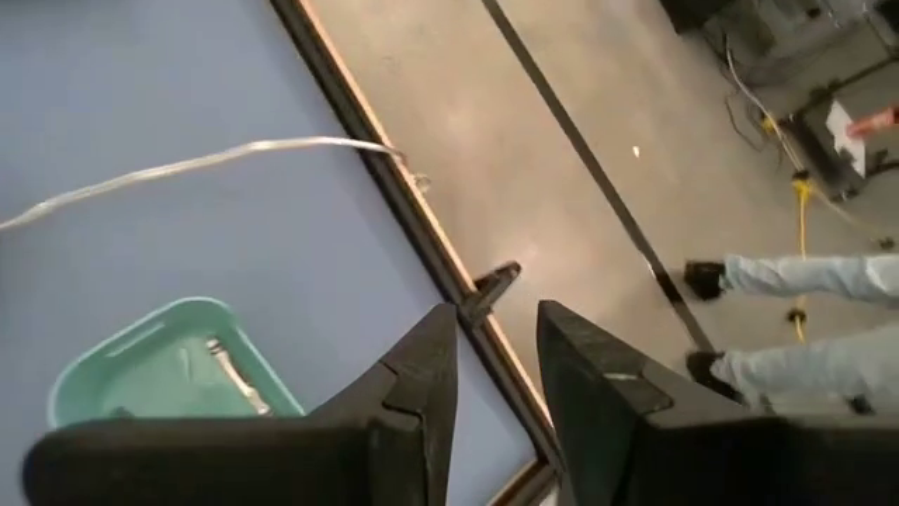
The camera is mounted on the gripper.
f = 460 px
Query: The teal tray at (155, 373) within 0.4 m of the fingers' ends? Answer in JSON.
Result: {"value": true}
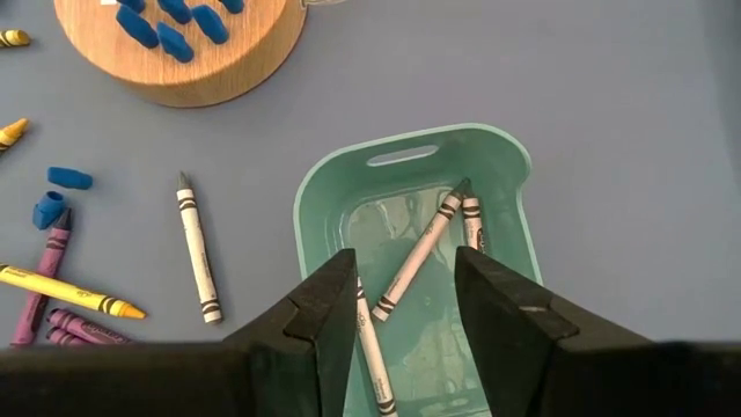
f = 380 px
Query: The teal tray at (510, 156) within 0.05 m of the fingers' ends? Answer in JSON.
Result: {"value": false}
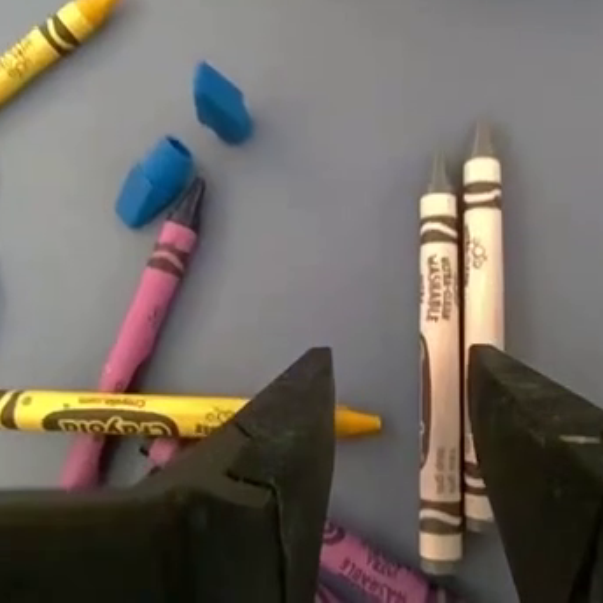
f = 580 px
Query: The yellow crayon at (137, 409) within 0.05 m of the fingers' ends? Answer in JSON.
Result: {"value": false}
